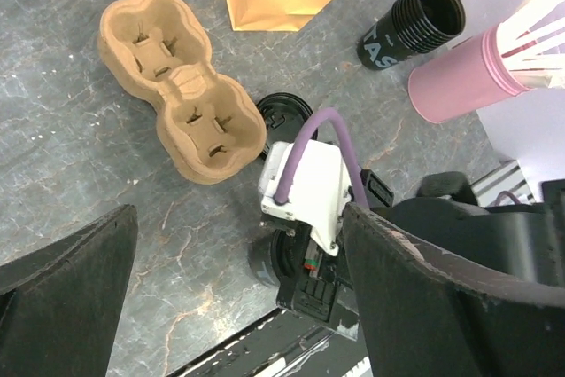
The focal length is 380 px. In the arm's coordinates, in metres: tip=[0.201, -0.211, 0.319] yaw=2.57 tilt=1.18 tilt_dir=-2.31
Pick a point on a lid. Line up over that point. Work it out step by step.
Lid: pixel (285, 111)
Where the gripper would land: (132, 250)
Error right in the picture ~ 0.179 m
Error up in the picture ~ 0.180 m
Picture right, in the arm's axes = (cos(yaw), sin(yaw)) = (cos(2.57), sin(2.57)) = (-0.841, 0.541)
Picture up, in the arm's axes = (-sin(yaw), cos(yaw)) = (-0.541, -0.841)
Move = error right * picture right + error up * picture up = 0.179 * (-0.841, 0.541) + 0.180 * (-0.541, -0.841) = (-0.248, -0.055) m
Target = tip + move = (0.201, -0.211) + (-0.248, -0.055) = (-0.047, -0.266) m
Length of the move = sqrt((-0.248)**2 + (-0.055)**2) = 0.254 m
Lined up before the move (within 0.02 m)? 0.254 >= 0.02, so no
